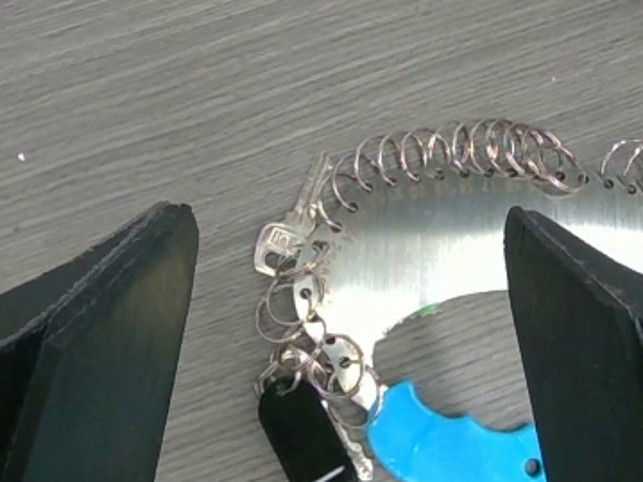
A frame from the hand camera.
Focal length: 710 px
<question>After a 180-degree roll of the camera about its lens axis, is the black-tagged key at column 317, row 466 pictured to the right or left of the blue plastic segment at column 445, row 457?
A: right
B: left</question>
<answer>A: right</answer>
<question>If the black-tagged key at column 317, row 466 tows the blue plastic segment at column 445, row 457 behind it, which way is the pair heading in the image, right or left?
A: right
B: left</question>
<answer>B: left</answer>
